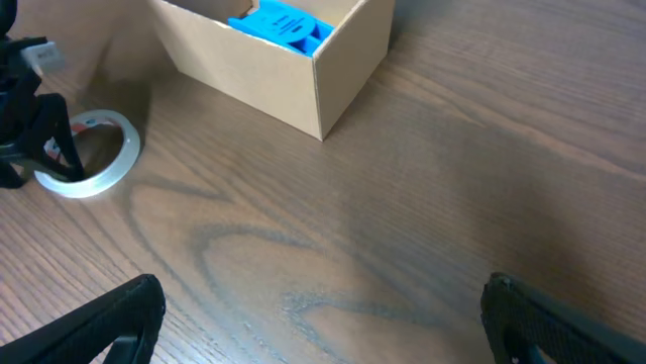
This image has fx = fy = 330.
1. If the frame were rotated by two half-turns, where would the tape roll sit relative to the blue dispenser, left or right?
left
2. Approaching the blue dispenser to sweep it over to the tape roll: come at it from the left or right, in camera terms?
right
